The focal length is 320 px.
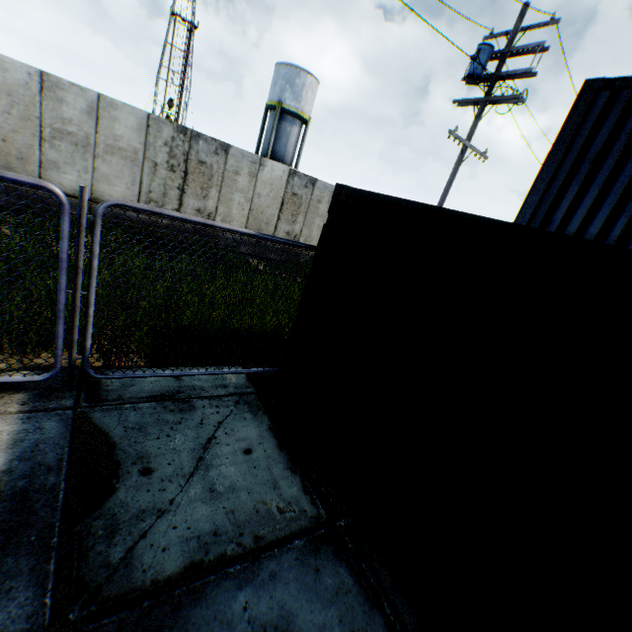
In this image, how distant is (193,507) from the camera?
2764 millimetres

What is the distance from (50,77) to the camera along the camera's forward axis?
8141 millimetres

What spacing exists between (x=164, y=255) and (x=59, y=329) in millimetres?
5131

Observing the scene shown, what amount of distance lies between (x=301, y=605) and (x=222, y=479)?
1.24 metres

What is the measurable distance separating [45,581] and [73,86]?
11.1 metres

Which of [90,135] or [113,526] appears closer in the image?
[113,526]

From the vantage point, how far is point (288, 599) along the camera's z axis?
2354mm

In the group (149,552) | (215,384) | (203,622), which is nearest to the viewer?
(203,622)

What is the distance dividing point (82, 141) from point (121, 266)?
17.1ft

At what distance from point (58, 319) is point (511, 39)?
13391mm

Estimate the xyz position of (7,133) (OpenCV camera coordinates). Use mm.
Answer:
(-7996, -4721, 8188)

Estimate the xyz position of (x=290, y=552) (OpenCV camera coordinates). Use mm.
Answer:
(-213, 1997, 2668)

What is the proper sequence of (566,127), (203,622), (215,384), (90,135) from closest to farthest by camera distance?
(203,622) → (215,384) → (566,127) → (90,135)

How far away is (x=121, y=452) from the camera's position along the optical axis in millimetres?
3029

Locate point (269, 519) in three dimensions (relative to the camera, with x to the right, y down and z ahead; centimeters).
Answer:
(-43, 185, 287)

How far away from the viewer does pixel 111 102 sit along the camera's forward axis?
8.91 meters

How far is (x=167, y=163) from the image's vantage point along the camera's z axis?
10.2m

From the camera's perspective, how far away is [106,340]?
4.55 metres

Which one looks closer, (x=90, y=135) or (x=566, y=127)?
(x=566, y=127)

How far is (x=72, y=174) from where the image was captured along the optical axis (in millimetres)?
9164

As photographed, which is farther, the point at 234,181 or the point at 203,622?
the point at 234,181

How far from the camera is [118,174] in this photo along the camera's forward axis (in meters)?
9.69

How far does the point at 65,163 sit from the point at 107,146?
1.21 m
